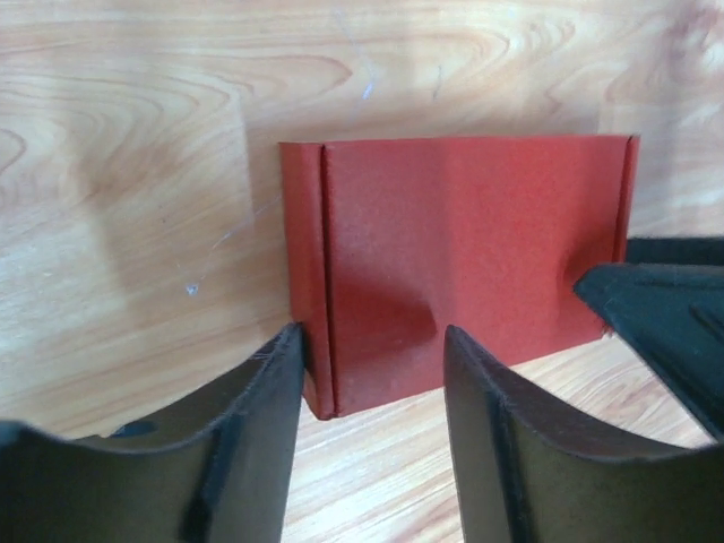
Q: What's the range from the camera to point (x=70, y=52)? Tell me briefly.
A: Approximately 0.117 m.
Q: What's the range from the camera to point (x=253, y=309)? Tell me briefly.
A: Approximately 0.153 m.
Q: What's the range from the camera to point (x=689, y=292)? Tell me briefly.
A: Approximately 0.145 m.
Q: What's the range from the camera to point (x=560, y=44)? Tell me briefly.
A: Approximately 0.177 m.
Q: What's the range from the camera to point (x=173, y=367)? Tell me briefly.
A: Approximately 0.147 m.
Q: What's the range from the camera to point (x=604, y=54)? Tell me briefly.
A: Approximately 0.187 m.
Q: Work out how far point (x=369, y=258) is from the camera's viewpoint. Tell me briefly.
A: Estimated at 0.139 m.
